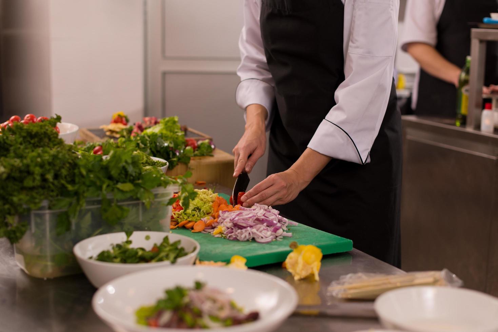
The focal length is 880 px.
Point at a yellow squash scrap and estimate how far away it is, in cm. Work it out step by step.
Pixel: (232, 264)
Edges: (195, 263), (247, 261)
Size in pixels = √((247 − 195)² + (263 − 261)²) = 52 px
True size ≈ 8.5 cm
Depth = focal length × true size / size in pixels = 880 × 8.5 / 52 = 143.8 cm
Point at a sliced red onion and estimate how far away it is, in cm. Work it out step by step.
Pixel: (252, 225)
Edges: (205, 228), (297, 224)
Size in pixels = √((297 − 205)² + (228 − 224)²) = 92 px
True size ≈ 17.1 cm
Depth = focal length × true size / size in pixels = 880 × 17.1 / 92 = 163.6 cm
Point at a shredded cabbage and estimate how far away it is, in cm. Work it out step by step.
Pixel: (197, 207)
Edges: (178, 221), (216, 193)
Size in pixels = √((216 − 178)² + (221 − 193)²) = 47 px
True size ≈ 9.4 cm
Depth = focal length × true size / size in pixels = 880 × 9.4 / 47 = 176.0 cm
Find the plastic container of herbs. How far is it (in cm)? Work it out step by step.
Pixel: (84, 226)
Edges: (15, 255), (177, 188)
Size in pixels = √((177 − 15)² + (255 − 188)²) = 175 px
True size ≈ 29.2 cm
Depth = focal length × true size / size in pixels = 880 × 29.2 / 175 = 146.8 cm
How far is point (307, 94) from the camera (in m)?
2.04
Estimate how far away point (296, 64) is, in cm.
204.4
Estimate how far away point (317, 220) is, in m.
2.09
